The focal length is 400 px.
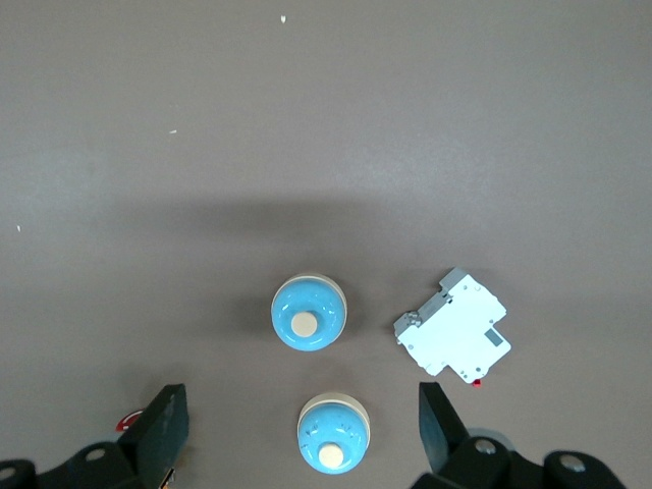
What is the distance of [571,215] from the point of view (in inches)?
12.44

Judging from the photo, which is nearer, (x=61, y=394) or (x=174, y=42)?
(x=174, y=42)

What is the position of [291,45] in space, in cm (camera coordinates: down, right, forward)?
(-16.1, -2.9, 31.4)

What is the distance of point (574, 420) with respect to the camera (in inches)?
13.26

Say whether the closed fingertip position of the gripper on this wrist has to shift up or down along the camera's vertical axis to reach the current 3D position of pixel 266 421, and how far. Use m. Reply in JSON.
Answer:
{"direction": "down", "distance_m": 0.100}

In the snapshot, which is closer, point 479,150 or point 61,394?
point 479,150

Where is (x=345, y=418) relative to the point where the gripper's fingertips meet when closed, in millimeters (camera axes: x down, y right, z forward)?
(82, 25, 160)

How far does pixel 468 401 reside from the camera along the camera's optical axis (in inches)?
13.44

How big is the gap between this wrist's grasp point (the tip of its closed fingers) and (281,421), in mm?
218

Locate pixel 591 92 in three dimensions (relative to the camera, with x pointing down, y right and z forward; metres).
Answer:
(-0.120, 0.205, 0.303)

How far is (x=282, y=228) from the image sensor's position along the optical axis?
1.095ft

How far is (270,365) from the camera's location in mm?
350

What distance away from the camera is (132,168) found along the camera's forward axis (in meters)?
0.335

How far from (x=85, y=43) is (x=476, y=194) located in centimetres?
34.6

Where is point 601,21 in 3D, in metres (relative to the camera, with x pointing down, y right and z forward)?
(-0.170, 0.207, 0.297)

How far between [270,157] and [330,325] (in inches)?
5.73

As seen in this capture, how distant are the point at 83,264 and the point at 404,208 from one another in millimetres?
287

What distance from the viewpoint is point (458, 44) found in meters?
0.306

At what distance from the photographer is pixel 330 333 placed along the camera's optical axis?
12.31 inches

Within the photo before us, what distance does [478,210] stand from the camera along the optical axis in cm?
32.0

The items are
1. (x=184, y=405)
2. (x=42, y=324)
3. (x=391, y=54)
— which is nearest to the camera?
(x=184, y=405)

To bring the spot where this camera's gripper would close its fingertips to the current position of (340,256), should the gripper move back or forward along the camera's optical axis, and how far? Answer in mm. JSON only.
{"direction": "forward", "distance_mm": 170}

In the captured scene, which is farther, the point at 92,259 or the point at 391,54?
the point at 92,259

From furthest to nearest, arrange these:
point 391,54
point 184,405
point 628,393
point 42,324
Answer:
point 42,324
point 628,393
point 391,54
point 184,405

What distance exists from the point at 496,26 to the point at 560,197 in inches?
5.61

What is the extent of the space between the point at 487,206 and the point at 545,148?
63 millimetres

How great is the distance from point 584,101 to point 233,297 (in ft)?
1.069
